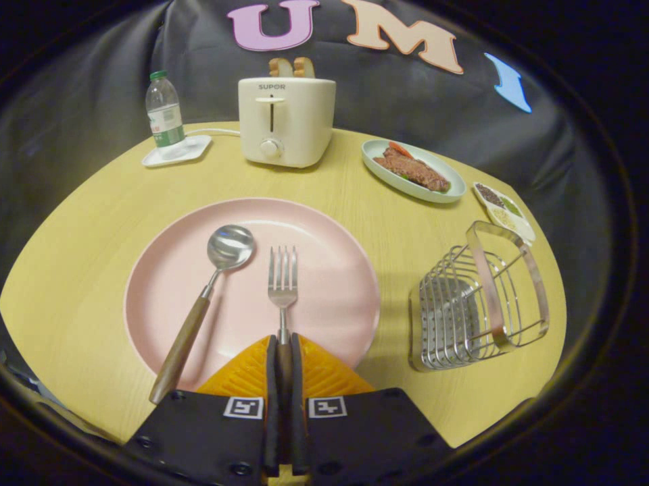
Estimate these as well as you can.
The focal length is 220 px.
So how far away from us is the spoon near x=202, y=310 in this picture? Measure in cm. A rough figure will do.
14 centimeters
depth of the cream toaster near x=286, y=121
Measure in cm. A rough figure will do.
25 centimeters
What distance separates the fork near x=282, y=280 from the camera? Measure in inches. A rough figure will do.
7 inches
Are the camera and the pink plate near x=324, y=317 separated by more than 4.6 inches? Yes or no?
yes
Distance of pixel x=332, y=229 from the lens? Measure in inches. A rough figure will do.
9 inches
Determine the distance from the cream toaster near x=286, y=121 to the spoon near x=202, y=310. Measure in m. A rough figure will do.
0.28 meters
